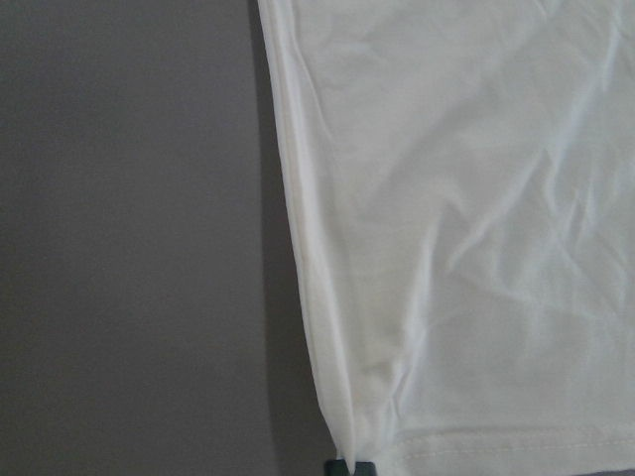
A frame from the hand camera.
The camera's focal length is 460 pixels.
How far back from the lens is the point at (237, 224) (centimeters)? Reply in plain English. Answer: The point at (237, 224) appears at a camera distance of 18.7 cm.
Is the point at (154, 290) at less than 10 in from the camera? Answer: Yep.
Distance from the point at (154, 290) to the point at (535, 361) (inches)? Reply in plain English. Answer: The straight-line distance between the point at (535, 361) and the point at (154, 290) is 6.3 in.
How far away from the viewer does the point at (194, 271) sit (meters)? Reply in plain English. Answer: Relative to the camera, the point at (194, 271) sits at a depth of 0.183 m.
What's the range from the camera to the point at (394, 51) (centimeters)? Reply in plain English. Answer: The distance from the camera to the point at (394, 51) is 19.9 cm.
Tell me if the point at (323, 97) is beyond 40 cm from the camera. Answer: Nope.
